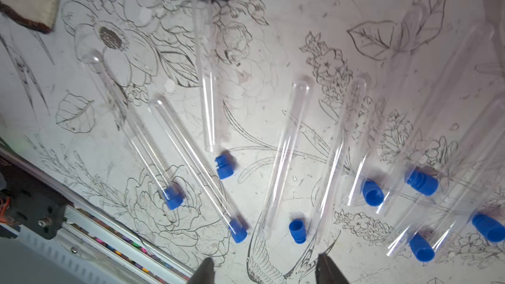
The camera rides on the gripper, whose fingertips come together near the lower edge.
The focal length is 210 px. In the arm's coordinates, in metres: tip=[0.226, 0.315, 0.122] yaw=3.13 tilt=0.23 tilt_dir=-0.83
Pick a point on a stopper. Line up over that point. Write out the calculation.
Stopper: pixel (237, 231)
Spot straight below the gripper: (286, 170)
Gap right in the image: about -0.048 m
Gap up in the image: about -0.064 m
Image right, in the arm's axes = (cos(yaw), sin(yaw)) = (cos(3.13), sin(3.13)) = (-1.000, 0.012)
Image up, in the arm's axes = (-sin(yaw), cos(yaw)) = (-0.012, -1.000)
Move = gap right * image right + gap up * image up = -0.048 * (-1.000, 0.012) + (-0.064) * (-0.012, -1.000) = (0.049, 0.063) m
Goal = tip + move = (0.226, 0.315) + (0.049, 0.063) = (0.275, 0.378) m
Distance to move = sqrt(0.049^2 + 0.063^2) = 0.080 m
Already lined up (within 0.02 m)? 0.080 >= 0.02, so no
